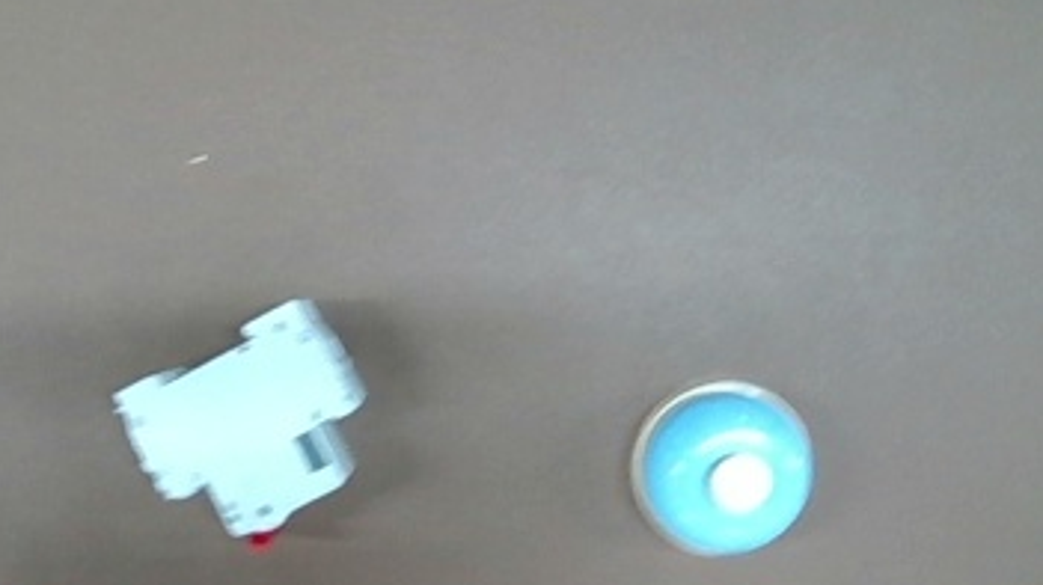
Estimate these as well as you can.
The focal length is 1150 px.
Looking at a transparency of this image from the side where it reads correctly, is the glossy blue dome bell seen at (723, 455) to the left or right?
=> right
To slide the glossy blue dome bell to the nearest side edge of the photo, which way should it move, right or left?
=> right
